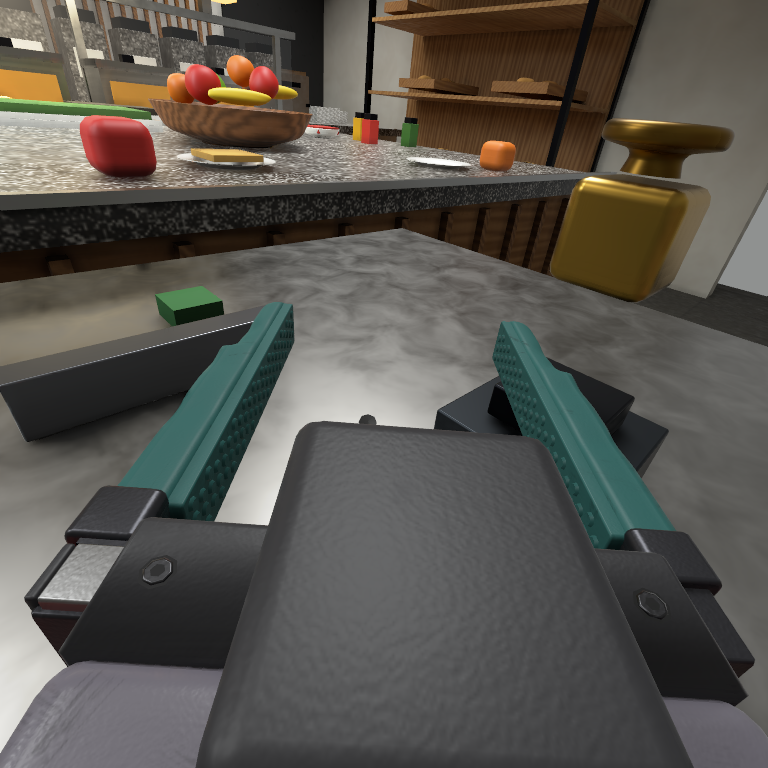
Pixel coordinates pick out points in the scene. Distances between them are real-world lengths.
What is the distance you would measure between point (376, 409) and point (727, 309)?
13.248ft

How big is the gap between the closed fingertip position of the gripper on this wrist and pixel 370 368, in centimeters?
26.6

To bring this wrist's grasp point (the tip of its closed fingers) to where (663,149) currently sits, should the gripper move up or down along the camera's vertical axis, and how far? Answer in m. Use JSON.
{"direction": "up", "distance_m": 0.086}

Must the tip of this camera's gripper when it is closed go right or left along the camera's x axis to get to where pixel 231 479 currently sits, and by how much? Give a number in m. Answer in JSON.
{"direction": "left", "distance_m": 0.043}

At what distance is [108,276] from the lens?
1.902 ft

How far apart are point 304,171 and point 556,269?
3.830 ft

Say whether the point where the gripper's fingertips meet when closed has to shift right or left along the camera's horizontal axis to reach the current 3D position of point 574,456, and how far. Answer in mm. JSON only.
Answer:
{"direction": "right", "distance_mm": 40}

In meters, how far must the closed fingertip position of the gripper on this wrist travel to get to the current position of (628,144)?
0.148

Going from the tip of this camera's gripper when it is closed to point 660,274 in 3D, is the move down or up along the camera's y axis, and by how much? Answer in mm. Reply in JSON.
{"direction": "up", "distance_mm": 34}

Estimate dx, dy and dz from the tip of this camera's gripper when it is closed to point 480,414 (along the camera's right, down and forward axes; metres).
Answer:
(0.064, 0.043, 0.128)

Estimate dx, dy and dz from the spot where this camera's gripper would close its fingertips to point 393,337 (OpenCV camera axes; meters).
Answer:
(0.007, -0.034, 0.329)

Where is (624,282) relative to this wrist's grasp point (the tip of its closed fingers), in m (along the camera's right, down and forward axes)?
(0.117, -0.030, 0.044)

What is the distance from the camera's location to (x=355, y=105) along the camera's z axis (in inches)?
218.49

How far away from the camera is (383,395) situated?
393 mm

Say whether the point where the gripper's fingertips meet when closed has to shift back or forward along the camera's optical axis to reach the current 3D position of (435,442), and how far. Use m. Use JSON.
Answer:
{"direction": "back", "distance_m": 0.118}

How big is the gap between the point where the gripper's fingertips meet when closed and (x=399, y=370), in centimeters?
26.7

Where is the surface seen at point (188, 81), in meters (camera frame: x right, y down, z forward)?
(-0.695, -1.075, 1.482)

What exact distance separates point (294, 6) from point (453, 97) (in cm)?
320.2

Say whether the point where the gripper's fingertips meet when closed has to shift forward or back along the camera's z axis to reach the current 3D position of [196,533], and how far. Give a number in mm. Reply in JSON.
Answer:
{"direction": "back", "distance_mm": 106}

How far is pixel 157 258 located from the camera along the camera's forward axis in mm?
828
